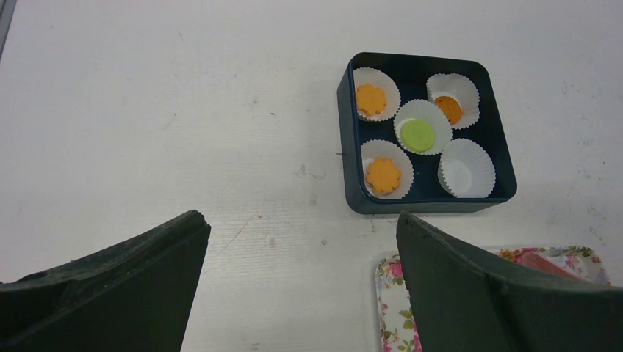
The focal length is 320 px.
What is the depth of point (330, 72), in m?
0.429
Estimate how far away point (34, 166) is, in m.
0.331
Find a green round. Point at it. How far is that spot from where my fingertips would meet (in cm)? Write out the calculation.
Where the fingertips would meet: pixel (298, 216), depth: about 14.9 cm
Green round: pixel (417, 135), depth: about 40.8 cm
Ahead = object depth - fingertip depth = 40.8 - 14.9 = 25.9 cm
Right of the fingertips: about 14.4 cm
Down from the fingertips: about -7.5 cm
Total distance = sqrt(ahead^2 + right^2 + down^2) = sqrt(25.9^2 + 14.4^2 + (-7.5)^2) = 30.6 cm
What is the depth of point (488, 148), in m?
0.394
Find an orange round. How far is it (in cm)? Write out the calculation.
Location: (447, 108)
Edges: (442, 96), (459, 120)
Size in pixels = sqrt((459 - 442)^2 + (120 - 96)^2) = 29 px
True size: about 4.0 cm
Depth = focal length * true size / size in pixels = 320 * 4.0 / 29 = 44.1 cm
